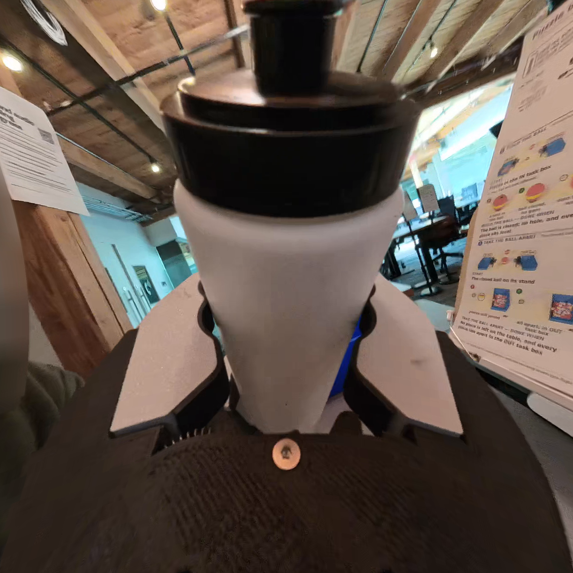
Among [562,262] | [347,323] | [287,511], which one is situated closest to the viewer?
[287,511]

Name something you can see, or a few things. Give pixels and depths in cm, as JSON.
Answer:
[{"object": "black cap", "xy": [288, 161], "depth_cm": 4.7}]

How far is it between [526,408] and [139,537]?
0.477 m

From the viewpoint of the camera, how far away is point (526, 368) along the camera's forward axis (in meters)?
0.251

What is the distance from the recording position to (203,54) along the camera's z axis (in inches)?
106.18

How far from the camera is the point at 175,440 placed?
63 millimetres

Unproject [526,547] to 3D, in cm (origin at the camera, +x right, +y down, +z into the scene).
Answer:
(4.1, 4.5, 4.1)

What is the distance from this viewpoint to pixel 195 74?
9.319ft

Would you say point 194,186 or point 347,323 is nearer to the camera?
point 194,186

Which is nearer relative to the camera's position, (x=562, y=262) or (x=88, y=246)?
(x=562, y=262)

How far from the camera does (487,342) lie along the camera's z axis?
0.299 m

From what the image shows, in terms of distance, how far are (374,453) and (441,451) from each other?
0.056ft

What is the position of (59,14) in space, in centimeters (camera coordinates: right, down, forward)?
(-159.8, -191.2, 169.0)

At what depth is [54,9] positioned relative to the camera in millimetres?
1651

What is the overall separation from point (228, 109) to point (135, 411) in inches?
2.85

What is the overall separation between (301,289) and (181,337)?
0.155ft

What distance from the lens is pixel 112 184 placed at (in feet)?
14.414

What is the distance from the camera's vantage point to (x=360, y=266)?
0.219 feet
